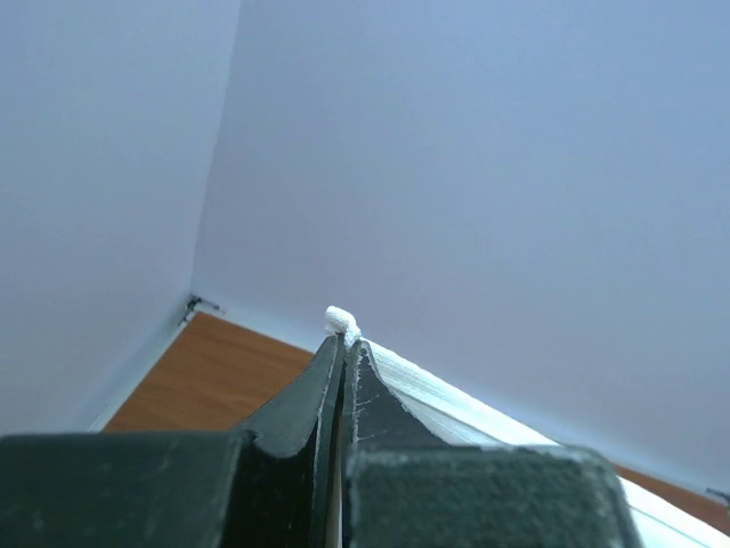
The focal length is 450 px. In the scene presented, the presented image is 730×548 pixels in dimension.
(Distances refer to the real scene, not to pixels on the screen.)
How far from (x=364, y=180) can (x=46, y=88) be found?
16.63 inches

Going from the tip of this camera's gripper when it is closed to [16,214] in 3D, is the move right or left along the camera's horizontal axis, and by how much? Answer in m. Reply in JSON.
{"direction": "left", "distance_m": 0.280}

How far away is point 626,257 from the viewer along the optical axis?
2.254ft

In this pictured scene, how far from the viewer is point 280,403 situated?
9.2cm

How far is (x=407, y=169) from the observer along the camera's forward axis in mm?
668

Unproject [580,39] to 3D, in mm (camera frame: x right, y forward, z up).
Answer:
(262, 554, 300)

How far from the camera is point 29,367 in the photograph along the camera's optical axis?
0.44m

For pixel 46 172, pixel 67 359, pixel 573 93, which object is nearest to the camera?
pixel 46 172

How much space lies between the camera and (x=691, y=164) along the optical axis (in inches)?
23.93

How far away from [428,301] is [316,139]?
327 millimetres

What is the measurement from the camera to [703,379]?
78.0 centimetres

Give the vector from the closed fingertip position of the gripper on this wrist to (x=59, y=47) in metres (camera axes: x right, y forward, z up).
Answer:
(-0.232, 0.189, 0.201)

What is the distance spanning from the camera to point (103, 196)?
18.09 inches

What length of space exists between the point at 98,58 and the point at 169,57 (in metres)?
0.12

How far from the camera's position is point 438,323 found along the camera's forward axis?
0.80m

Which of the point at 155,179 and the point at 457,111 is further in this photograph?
the point at 457,111

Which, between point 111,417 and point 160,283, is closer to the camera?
point 111,417

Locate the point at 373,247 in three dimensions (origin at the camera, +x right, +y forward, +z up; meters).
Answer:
(0.002, 0.741, 0.051)

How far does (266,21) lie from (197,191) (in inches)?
10.51

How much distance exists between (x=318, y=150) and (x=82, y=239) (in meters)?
0.35

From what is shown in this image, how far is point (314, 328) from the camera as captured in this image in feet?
2.76

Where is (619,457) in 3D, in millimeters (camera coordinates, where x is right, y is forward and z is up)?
(502, 893, -364)

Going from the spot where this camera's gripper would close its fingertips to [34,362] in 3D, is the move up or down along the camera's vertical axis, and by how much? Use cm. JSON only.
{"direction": "down", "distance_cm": 6.2}

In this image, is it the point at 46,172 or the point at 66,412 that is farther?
the point at 66,412

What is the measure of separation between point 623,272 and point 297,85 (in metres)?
0.58

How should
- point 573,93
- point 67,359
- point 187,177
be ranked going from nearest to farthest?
1. point 67,359
2. point 573,93
3. point 187,177

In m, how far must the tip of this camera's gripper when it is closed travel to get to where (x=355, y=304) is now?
0.65
